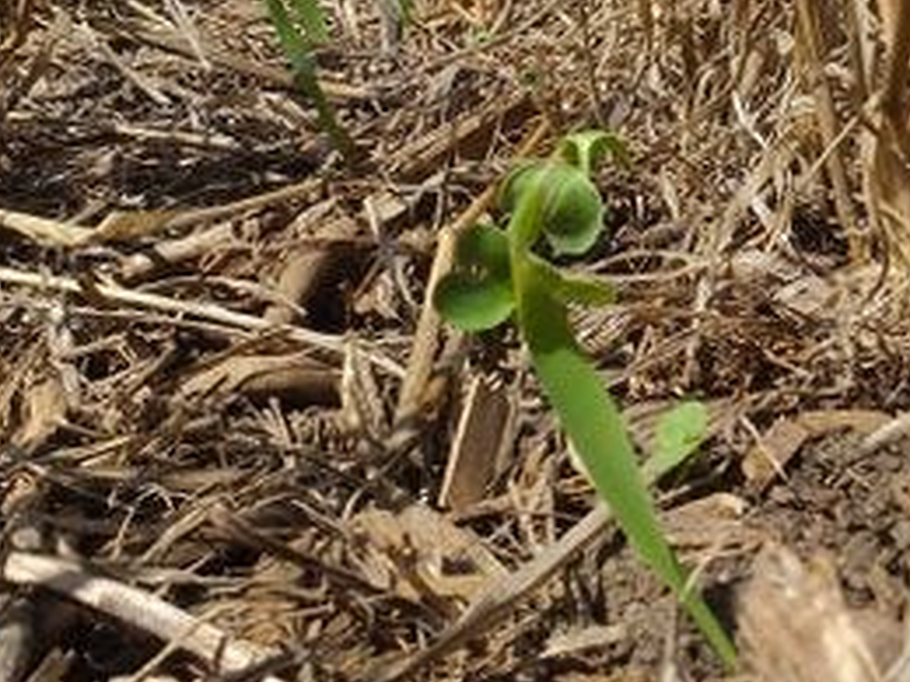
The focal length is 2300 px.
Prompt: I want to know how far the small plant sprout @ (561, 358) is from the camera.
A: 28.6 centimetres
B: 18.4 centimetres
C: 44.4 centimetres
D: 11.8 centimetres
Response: A

